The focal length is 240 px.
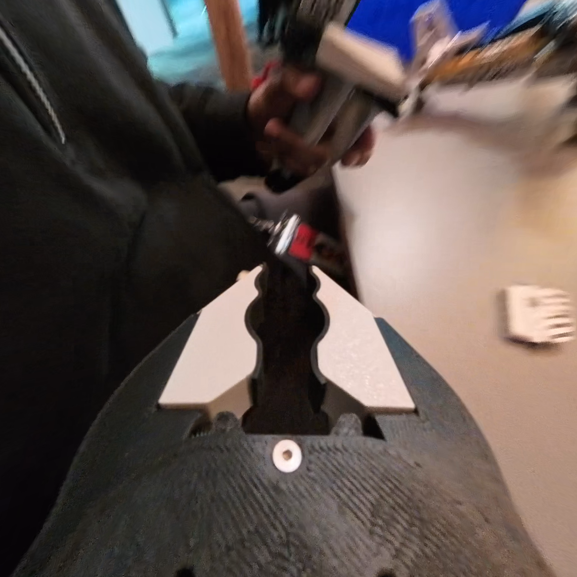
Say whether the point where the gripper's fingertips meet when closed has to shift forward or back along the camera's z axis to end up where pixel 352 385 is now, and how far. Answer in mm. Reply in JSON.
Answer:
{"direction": "back", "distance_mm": 85}

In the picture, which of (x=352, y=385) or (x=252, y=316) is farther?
(x=252, y=316)

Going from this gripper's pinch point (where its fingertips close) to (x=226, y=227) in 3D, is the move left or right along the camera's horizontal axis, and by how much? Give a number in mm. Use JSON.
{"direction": "left", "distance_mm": 55}

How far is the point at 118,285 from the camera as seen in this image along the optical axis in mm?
133

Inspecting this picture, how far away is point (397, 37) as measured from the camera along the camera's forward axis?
0.392 m

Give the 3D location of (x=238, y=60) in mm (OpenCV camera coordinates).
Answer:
(-311, -1422, 1513)

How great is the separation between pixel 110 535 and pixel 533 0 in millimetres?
971

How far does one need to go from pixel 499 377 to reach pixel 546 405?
0.074ft

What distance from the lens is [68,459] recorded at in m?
0.113

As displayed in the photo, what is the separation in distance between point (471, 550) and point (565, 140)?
389 mm

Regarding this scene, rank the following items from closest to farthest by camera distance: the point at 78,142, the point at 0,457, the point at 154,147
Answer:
the point at 0,457, the point at 78,142, the point at 154,147

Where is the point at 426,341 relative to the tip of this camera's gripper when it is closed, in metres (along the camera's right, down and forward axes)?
(0.090, 0.049, 0.006)

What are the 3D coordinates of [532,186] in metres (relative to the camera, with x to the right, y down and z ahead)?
(0.225, -0.094, 0.223)

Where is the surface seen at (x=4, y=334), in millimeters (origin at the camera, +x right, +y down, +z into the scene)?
(-109, 18, 93)

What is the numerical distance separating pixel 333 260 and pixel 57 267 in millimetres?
180

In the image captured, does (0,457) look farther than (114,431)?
Yes

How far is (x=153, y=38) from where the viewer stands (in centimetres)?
337.2

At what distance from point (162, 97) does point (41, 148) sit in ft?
0.450

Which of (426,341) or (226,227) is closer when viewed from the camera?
(426,341)

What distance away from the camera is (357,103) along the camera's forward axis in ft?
0.545

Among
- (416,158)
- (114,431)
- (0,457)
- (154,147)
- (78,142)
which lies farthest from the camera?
(416,158)

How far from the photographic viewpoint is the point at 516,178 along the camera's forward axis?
0.757 feet

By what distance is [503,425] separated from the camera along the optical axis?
12.9 centimetres

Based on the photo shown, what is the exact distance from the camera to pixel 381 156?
0.278 metres

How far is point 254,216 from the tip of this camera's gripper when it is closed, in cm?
16.4

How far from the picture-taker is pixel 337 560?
3.8cm

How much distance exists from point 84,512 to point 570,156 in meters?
0.408
